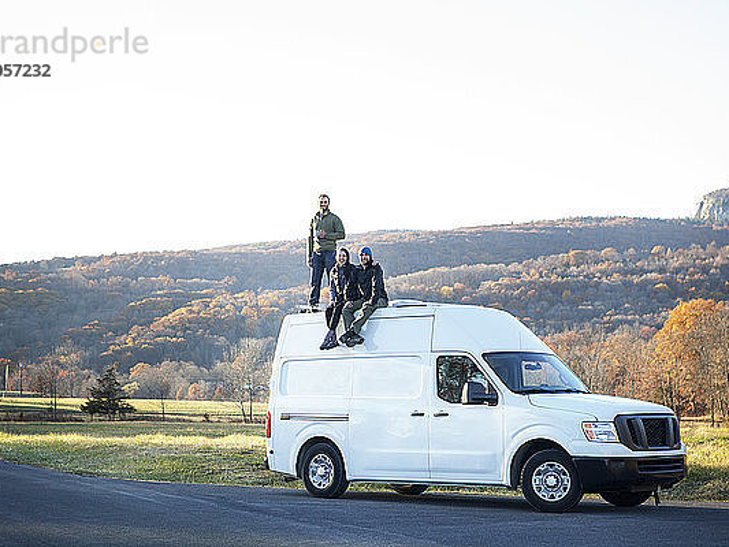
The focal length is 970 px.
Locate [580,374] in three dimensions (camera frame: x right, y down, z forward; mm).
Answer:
(14376, 6690, 64884)

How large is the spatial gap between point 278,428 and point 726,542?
31.2ft

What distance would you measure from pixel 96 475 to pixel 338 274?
36.5 feet

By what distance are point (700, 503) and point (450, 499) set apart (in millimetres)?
4325

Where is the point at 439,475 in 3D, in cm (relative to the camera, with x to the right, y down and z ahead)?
(121, 326, 1574)

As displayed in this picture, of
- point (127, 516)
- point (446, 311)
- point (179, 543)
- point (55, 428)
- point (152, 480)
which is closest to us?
point (179, 543)

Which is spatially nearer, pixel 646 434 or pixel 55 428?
pixel 646 434

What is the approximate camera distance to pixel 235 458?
29.6m

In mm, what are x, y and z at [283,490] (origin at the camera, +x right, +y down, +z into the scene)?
(-1667, 4479, 20117)

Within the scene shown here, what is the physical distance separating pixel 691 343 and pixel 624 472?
2482 inches

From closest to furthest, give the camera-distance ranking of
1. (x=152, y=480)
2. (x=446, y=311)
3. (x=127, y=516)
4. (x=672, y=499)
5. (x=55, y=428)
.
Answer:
1. (x=127, y=516)
2. (x=446, y=311)
3. (x=672, y=499)
4. (x=152, y=480)
5. (x=55, y=428)

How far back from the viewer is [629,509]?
1503 centimetres

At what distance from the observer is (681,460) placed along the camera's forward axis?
14938 mm

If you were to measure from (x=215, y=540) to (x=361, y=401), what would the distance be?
256 inches

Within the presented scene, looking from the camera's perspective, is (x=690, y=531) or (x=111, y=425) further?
(x=111, y=425)

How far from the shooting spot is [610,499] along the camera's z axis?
15762 millimetres

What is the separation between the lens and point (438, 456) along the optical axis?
15.8 meters

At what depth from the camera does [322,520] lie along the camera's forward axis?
13114 mm

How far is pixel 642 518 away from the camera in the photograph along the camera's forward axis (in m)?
13.3

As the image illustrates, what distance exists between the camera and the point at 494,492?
20232 millimetres

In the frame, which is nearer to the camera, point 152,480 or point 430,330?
point 430,330

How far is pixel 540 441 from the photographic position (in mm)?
14740

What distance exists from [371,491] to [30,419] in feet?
203
